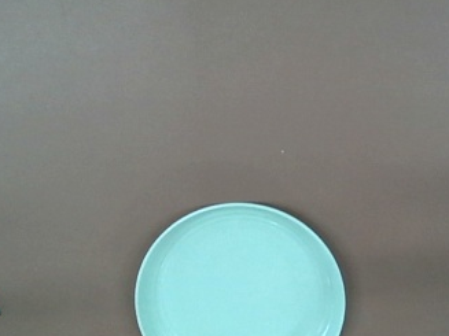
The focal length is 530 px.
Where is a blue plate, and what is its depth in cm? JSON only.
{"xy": [239, 292], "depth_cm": 52.1}
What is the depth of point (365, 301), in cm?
52.3
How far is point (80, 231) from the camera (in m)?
0.516
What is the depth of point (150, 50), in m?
0.476
